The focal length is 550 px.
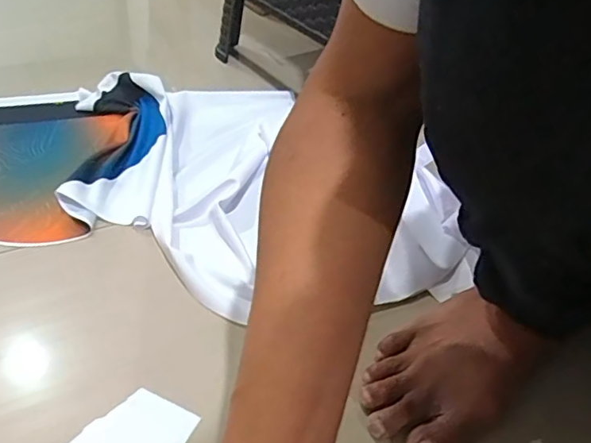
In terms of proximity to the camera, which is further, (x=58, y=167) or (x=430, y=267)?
(x=58, y=167)

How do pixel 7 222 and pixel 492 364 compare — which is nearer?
pixel 492 364

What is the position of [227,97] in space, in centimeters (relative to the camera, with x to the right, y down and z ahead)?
(-10.0, -18.2, 79.8)

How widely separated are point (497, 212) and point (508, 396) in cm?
15.4

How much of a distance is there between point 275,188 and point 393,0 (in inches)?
4.69

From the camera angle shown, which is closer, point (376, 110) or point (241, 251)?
point (376, 110)

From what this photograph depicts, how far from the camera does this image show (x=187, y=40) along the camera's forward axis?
1.223m

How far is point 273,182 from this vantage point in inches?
13.03

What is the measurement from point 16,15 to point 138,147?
88.1cm

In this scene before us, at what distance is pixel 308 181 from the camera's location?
12.69 inches

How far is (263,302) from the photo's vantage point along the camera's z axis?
30.5 cm

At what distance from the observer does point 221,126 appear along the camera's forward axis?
2.415ft

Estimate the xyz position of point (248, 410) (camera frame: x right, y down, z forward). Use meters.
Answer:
(-0.024, 0.096, 0.276)

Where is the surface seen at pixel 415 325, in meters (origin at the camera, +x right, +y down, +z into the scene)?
(0.101, 0.089, 0.476)

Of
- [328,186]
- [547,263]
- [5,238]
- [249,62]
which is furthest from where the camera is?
[249,62]

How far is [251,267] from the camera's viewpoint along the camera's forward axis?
0.538m

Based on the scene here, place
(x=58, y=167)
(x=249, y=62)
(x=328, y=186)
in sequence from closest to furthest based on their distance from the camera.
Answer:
(x=328, y=186)
(x=58, y=167)
(x=249, y=62)

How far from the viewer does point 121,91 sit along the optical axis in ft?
2.439

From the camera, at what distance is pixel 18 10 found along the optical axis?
48.92 inches

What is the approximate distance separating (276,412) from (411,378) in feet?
0.626

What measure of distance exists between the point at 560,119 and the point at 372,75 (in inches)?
4.67

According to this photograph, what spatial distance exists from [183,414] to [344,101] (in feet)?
0.854

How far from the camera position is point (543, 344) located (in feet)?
1.467
